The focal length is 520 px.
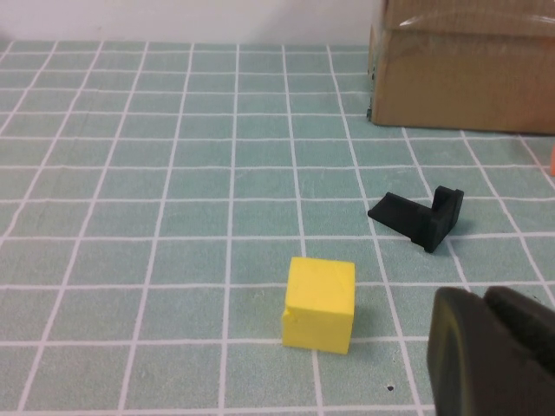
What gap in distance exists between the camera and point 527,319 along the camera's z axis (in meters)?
0.09

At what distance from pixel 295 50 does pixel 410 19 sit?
0.644 feet

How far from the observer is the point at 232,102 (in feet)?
1.58

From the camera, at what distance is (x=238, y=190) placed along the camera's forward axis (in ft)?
1.26

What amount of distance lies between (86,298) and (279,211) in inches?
5.40

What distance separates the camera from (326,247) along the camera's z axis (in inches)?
13.38

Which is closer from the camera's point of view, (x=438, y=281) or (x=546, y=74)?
(x=438, y=281)

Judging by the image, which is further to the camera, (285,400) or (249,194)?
(249,194)

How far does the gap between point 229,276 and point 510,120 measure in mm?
274

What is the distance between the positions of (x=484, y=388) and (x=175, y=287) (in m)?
0.26

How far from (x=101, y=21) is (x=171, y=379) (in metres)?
0.44

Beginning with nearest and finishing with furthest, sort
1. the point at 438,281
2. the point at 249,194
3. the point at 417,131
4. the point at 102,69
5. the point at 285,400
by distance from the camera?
the point at 285,400 → the point at 438,281 → the point at 249,194 → the point at 417,131 → the point at 102,69

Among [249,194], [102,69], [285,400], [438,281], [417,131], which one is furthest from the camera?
[102,69]

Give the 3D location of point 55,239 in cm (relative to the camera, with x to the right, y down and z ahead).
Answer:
(-14.2, 1.3, 34.4)

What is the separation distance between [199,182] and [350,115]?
158 mm

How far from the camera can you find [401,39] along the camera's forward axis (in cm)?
39.8

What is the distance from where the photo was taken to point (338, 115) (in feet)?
1.53

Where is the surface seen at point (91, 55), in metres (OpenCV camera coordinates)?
(-0.190, -0.172, 0.552)

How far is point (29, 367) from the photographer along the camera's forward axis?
0.27 metres

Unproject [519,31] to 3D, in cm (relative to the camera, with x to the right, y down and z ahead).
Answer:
(17.8, -13.7, 38.4)

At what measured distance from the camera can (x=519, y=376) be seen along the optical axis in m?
0.07

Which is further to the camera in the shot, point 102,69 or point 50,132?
point 102,69

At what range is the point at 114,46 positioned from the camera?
56.7 centimetres
